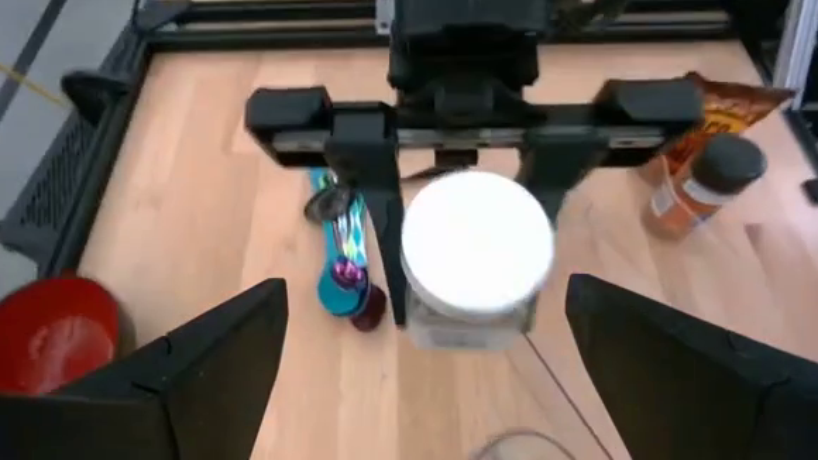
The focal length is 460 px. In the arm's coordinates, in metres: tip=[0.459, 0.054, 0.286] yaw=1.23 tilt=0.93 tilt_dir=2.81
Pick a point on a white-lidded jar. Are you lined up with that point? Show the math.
White-lidded jar: at (477, 250)
Spot straight below the gripper: (405, 439)
Error right in the picture ≈ 0.018 m
Error up in the picture ≈ 0.020 m
Picture right, in the arm's axes = (cos(yaw), sin(yaw)) = (cos(1.23), sin(1.23)) = (0.334, 0.942)
Picture up, in the arm's axes = (-sin(yaw), cos(yaw)) = (-0.942, 0.334)
Move = error right × picture right + error up × picture up = 0.018 × (0.334, 0.942) + 0.020 × (-0.942, 0.334) = (-0.013, 0.024) m
New position = tip + move = (0.459, 0.054) + (-0.013, 0.024) = (0.446, 0.078) m
Length of the move = √((-0.013)² + 0.024²) = 0.027 m
Lined up (within 0.02 m)? 0.027 ≥ 0.02, so no
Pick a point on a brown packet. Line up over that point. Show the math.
Brown packet: at (739, 105)
Spot straight below the gripper: (405, 439)
Error right in the picture ≈ 0.275 m
Error up in the picture ≈ 0.226 m
Picture right, in the arm's axes = (cos(yaw), sin(yaw)) = (cos(1.23), sin(1.23)) = (0.334, 0.942)
Picture up, in the arm's axes = (-sin(yaw), cos(yaw)) = (-0.942, 0.334)
Move = error right × picture right + error up × picture up = 0.275 × (0.334, 0.942) + 0.226 × (-0.942, 0.334) = (-0.121, 0.335) m
New position = tip + move = (0.459, 0.054) + (-0.121, 0.335) = (0.338, 0.389) m
Length of the move = √((-0.121)² + 0.335²) = 0.356 m
Already lined up (within 0.02 m)? 0.356 ≥ 0.02, so no
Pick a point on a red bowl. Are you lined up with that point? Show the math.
Red bowl: at (44, 339)
Spot straight below the gripper: (405, 439)
Error right in the picture ≈ -0.280 m
Error up in the picture ≈ 0.065 m
Picture right, in the arm's axes = (cos(yaw), sin(yaw)) = (cos(1.23), sin(1.23)) = (0.334, 0.942)
Picture up, in the arm's axes = (-sin(yaw), cos(yaw)) = (-0.942, 0.334)
Move = error right × picture right + error up × picture up = -0.280 × (0.334, 0.942) + 0.065 × (-0.942, 0.334) = (-0.155, -0.242) m
New position = tip + move = (0.459, 0.054) + (-0.155, -0.242) = (0.304, -0.188) m
Length of the move = √((-0.155)² + (-0.242)²) = 0.287 m
Lined up (within 0.02 m)? 0.287 ≥ 0.02, so no
